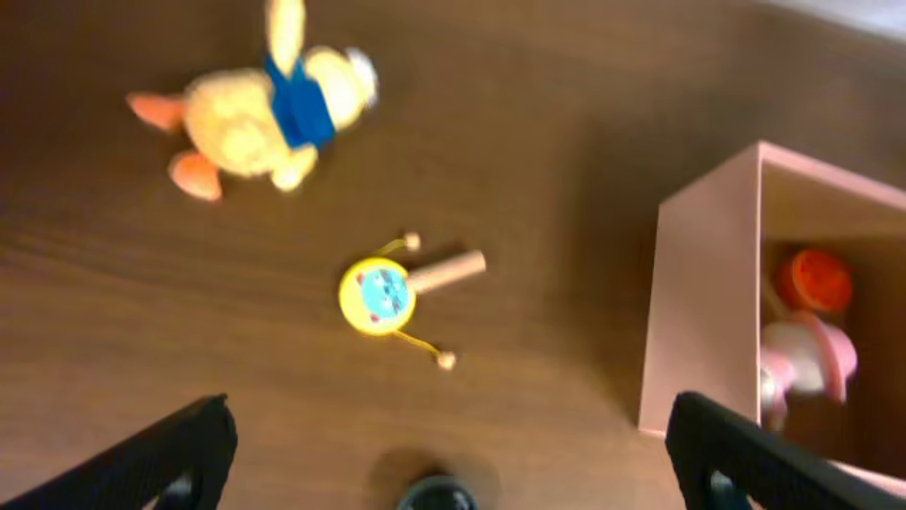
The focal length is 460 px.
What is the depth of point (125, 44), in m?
0.340
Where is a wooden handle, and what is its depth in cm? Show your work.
Pixel: (457, 268)
Edge pixels: (408, 285), (482, 259)
Size in the image = √((482 − 408)² + (285 − 259)²) = 78 px
Physical size ≈ 5.6 cm
Distance from the camera = focal length × physical size / size in the image = 460 × 5.6 / 78 = 33.0 cm
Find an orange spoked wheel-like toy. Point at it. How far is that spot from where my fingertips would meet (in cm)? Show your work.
Where the fingertips would meet: at (449, 419), depth ≈ 9.5 cm
Orange spoked wheel-like toy: at (813, 281), depth ≈ 37.2 cm
Ahead = object depth − fingertip depth = 37.2 − 9.5 = 27.7 cm
Right of the fingertips ≈ 29.4 cm
Down from the fingertips ≈ -1.3 cm
Straight-line distance = √(ahead² + right² + down²) = √(27.7² + 29.4² + (-1.3)²) = 40.4 cm
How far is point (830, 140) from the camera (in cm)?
45.7
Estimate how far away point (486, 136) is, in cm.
37.7
